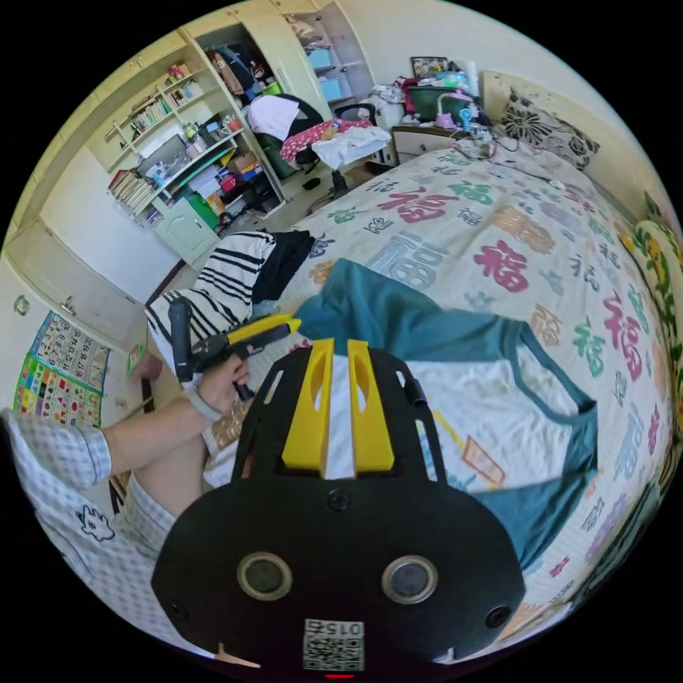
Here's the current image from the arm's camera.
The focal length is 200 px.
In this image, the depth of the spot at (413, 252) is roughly 0.438m.
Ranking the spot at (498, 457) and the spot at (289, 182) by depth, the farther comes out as the spot at (289, 182).
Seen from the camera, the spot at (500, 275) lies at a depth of 0.351m.
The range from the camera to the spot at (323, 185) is 1.656m.
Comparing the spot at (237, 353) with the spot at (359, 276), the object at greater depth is the spot at (359, 276).
